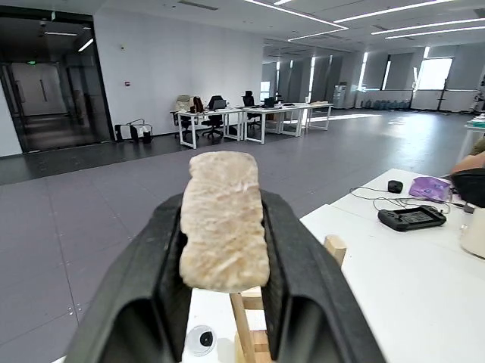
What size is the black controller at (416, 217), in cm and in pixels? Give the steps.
Real size ≈ 21.5 cm
Endpoints: (381, 221), (443, 215)
Size in pixels = √((443 - 381)² + (221 - 215)²) = 62 px
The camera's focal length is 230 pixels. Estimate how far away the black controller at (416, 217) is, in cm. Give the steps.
Depth = focal length · real size / size in pixels = 230 · 21.5 / 62 = 79.8 cm
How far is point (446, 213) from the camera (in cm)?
85.2
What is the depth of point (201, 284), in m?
0.063
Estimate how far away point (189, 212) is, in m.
0.067
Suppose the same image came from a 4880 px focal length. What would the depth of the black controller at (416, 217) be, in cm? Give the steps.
Depth = focal length · real size / size in pixels = 4880 · 21.5 / 62 = 1692.3 cm
